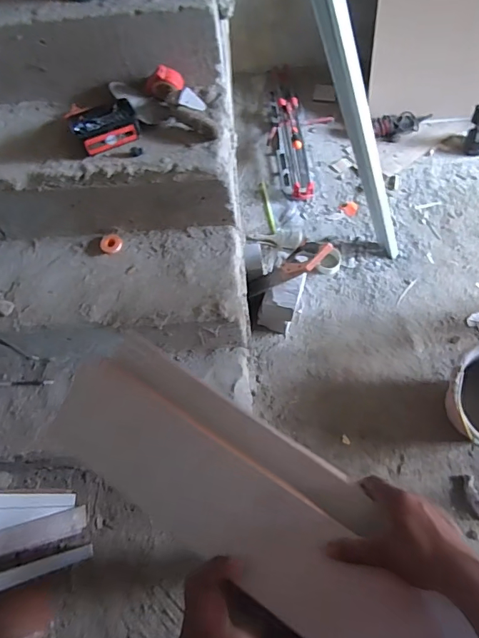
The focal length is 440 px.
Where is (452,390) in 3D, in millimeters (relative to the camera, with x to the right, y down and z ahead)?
(590, 193, 1223)

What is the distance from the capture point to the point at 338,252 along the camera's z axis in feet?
5.43

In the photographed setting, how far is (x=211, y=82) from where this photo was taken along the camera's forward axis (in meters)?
1.03

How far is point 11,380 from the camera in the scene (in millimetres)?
1304

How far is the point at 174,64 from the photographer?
1.00m

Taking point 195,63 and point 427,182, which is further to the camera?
point 427,182

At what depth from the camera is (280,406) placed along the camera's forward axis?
1.44 meters

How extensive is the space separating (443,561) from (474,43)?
87.96 inches

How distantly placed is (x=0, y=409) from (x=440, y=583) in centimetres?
119.7

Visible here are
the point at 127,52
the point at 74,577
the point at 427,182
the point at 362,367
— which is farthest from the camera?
the point at 427,182

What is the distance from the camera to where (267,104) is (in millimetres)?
2140

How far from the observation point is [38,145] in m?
1.06

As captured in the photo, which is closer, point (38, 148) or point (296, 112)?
point (38, 148)

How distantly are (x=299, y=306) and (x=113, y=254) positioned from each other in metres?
0.71

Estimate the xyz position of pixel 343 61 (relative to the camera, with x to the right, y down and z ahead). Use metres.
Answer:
(0.267, -0.660, 1.080)

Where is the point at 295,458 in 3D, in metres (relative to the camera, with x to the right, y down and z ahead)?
(0.063, 0.156, 0.507)

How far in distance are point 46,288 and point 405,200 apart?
142.0 centimetres

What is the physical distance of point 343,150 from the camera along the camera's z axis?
6.484ft

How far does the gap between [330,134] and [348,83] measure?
0.93 meters

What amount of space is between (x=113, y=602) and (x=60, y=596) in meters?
0.14

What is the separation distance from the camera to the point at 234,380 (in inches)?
47.84

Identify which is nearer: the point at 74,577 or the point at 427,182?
the point at 74,577

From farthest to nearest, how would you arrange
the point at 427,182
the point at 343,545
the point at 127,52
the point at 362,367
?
the point at 427,182 → the point at 362,367 → the point at 127,52 → the point at 343,545
